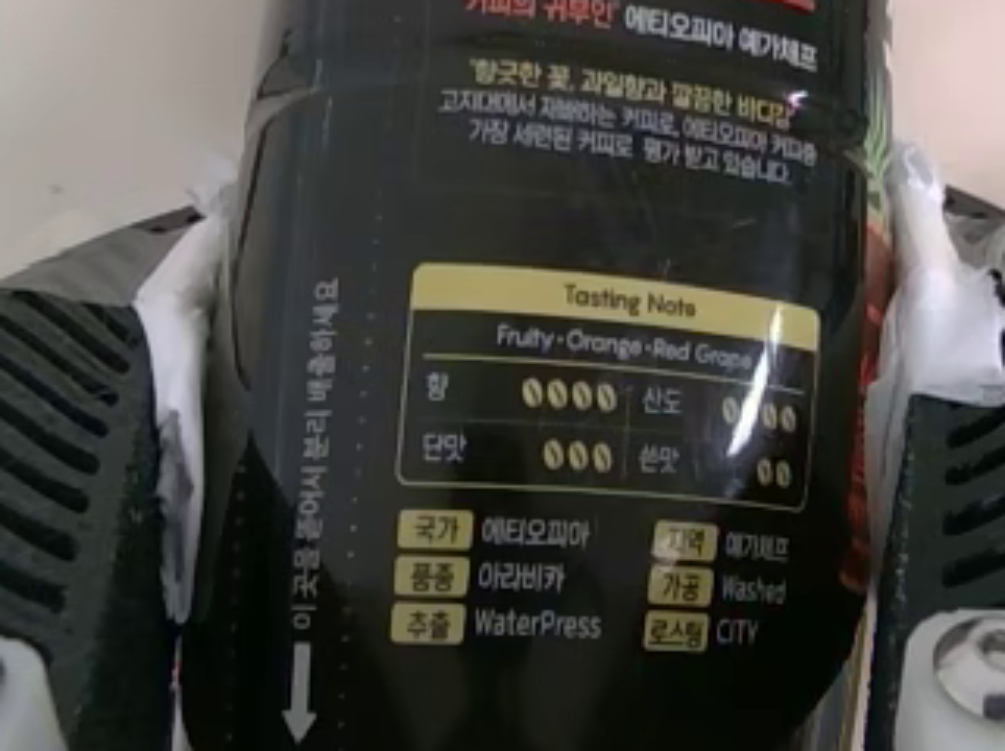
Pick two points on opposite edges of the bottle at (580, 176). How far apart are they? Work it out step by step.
True size: about 5.1 cm
Endpoints: (248, 151), (878, 200)
Size in the image = sqrt((878 - 248)^2 + (200 - 151)^2) = 632 px
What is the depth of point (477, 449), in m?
0.09
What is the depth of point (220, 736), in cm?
8.9
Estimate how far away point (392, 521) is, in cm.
8.6
